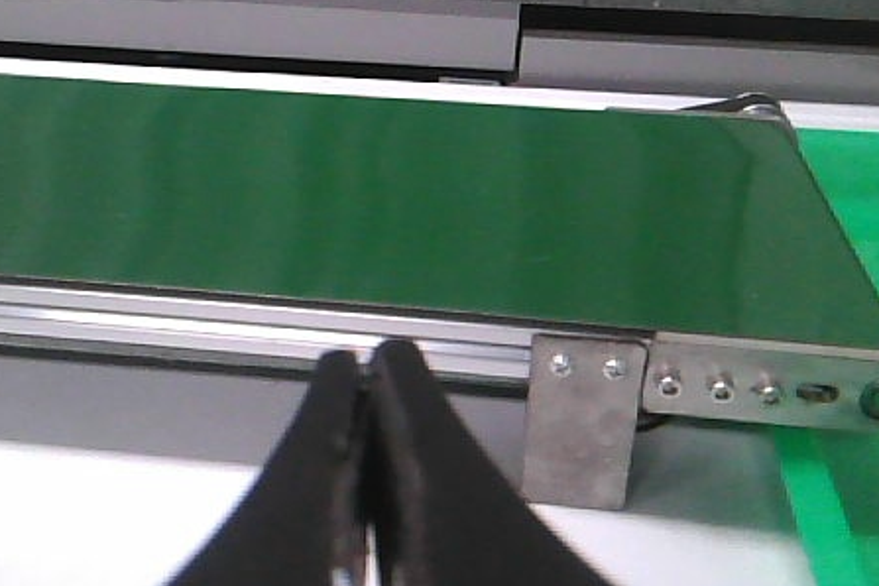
<question>Compared with the jaws, is the metal bracket at pixel (586, 378) on the left or the right?
1. right 2. left</question>
<answer>1. right</answer>
<question>How far does the hand need to go straight ahead to be even with the metal bracket at pixel (586, 378)?
1. 6.2 inches 2. 11.1 inches</question>
<answer>1. 6.2 inches</answer>
